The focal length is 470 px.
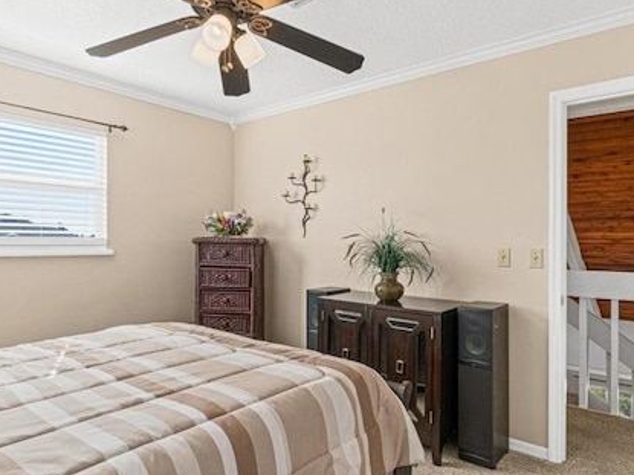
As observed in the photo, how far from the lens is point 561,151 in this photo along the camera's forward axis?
9.19 feet

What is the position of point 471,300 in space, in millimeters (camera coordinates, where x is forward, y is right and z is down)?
(3141, 1017, 415)

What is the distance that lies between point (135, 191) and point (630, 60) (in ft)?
11.4

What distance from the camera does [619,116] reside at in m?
4.10

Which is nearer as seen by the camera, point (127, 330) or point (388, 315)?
point (127, 330)

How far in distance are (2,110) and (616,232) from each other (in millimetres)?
5294

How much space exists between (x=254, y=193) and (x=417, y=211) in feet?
5.53

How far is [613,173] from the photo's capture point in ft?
14.4

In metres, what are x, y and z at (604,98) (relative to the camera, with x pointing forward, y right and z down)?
(2.67, 1.59, -0.77)

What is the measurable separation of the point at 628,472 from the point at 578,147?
2.89 m

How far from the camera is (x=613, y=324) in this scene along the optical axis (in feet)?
11.9

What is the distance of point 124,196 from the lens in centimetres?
381

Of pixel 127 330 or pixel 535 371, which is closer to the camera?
pixel 127 330

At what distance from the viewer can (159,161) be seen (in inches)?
159

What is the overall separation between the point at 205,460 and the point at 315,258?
9.29 ft

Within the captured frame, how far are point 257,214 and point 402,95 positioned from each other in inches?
67.2

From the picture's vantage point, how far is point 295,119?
413 cm

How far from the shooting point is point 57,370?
1.75 metres

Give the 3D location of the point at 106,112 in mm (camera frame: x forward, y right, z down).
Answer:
(3703, -1649, -977)

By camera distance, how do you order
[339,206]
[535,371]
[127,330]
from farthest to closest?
[339,206] → [535,371] → [127,330]

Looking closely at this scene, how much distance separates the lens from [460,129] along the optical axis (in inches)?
126

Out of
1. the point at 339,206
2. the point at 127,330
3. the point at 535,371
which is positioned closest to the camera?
the point at 127,330
